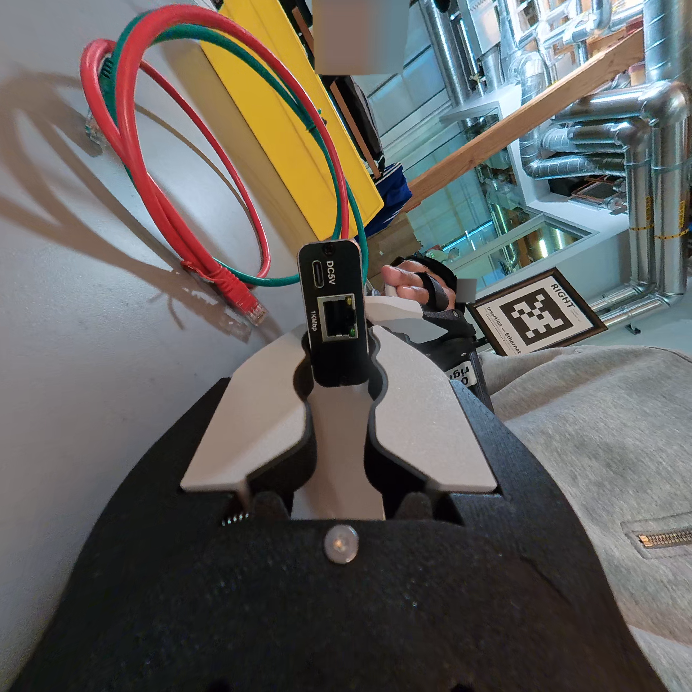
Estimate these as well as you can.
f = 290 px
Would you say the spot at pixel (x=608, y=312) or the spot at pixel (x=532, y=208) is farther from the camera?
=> The spot at pixel (x=532, y=208).
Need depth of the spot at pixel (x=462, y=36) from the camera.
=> 4.26 metres.
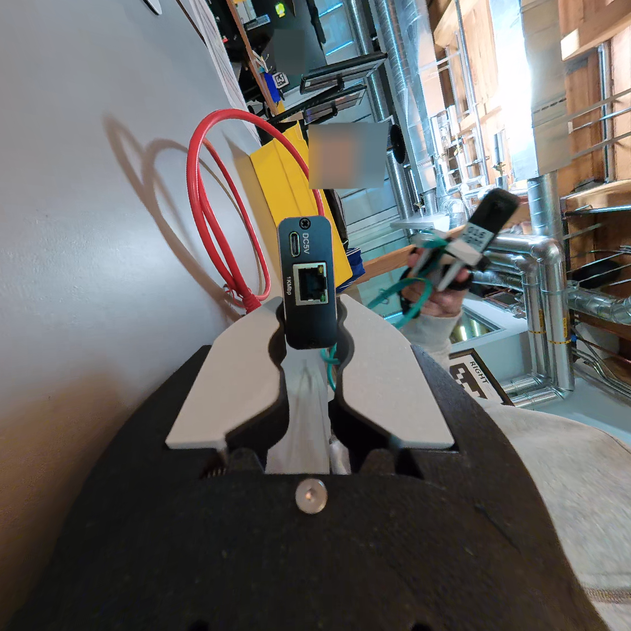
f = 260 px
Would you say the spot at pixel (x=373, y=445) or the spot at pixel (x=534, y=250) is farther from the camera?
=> The spot at pixel (x=534, y=250).
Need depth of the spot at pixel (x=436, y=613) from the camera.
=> 0.04 metres.
